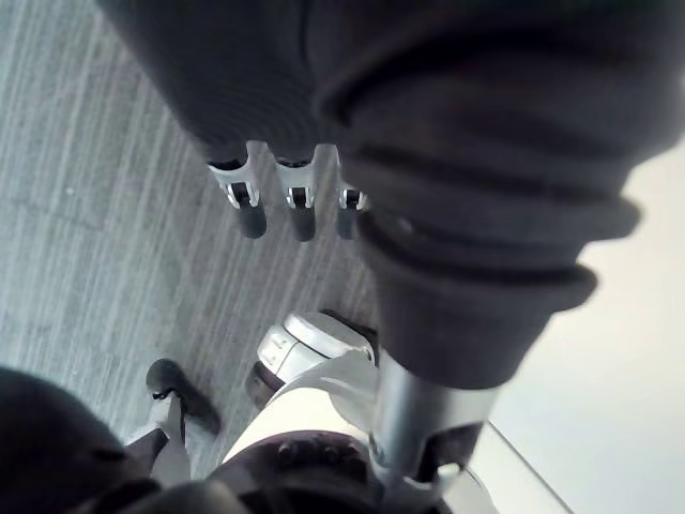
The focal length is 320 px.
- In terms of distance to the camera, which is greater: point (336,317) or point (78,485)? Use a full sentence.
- In terms of distance to the camera, between point (336,317) and point (78,485) the larger belongs to point (336,317).
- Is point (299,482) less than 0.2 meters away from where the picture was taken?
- Yes.
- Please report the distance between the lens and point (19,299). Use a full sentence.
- Relative to the camera, point (19,299) sits at a depth of 0.583 meters.
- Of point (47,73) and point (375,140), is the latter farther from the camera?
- No.
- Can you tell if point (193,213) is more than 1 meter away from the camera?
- No.
